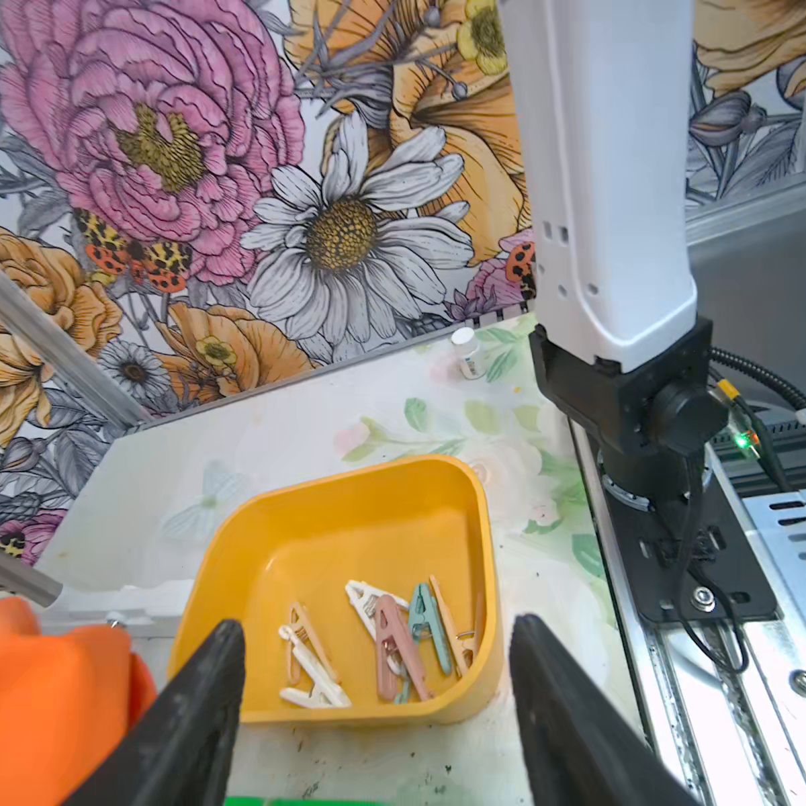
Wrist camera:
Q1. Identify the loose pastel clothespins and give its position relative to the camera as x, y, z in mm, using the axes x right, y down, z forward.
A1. (6, 172, 320)

